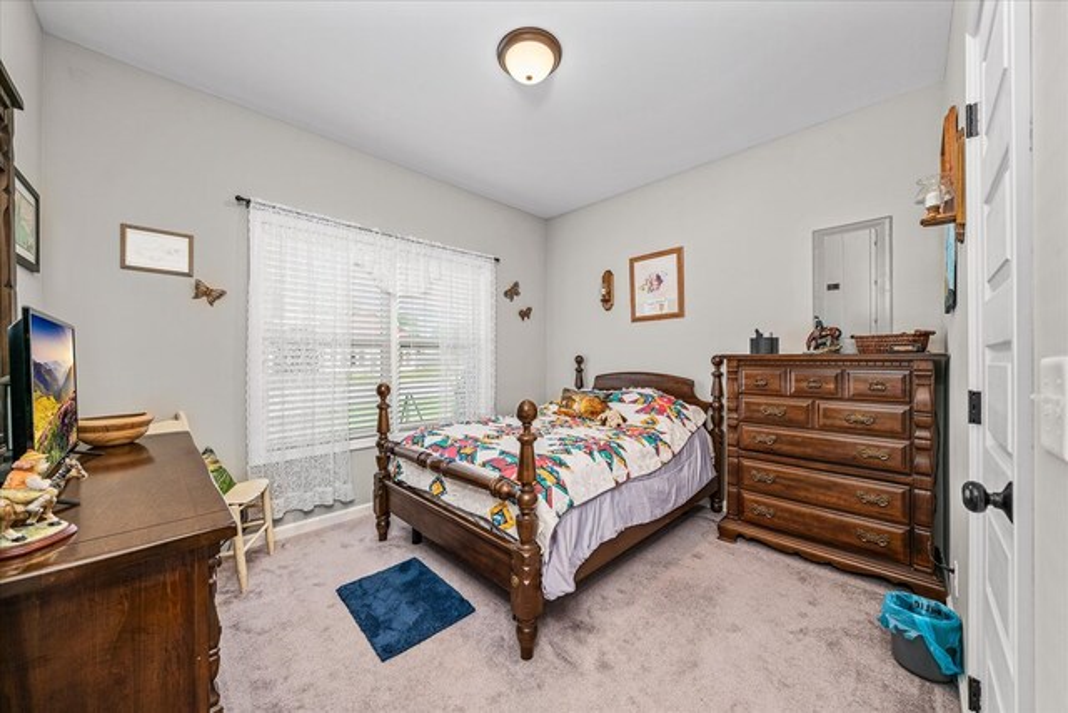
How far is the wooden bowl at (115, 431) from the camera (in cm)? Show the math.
Opposite edges: (77, 434), (149, 427)
True size ≈ 29.2 cm
Size in the image = √((149 − 77)² + (434 − 427)²) = 72 px
Focal length ≈ 420 px
Distance from the camera = focal length × true size ÷ size in the image = 420 × 29.2 ÷ 72 = 170.3 cm
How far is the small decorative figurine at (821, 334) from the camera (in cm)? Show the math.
Opposite edges: (816, 315), (816, 352)
True size ≈ 24.6 cm
Size in the image = 352 − 315 = 37 px
Distance from the camera = focal length × true size ÷ size in the image = 420 × 24.6 ÷ 37 = 279.2 cm
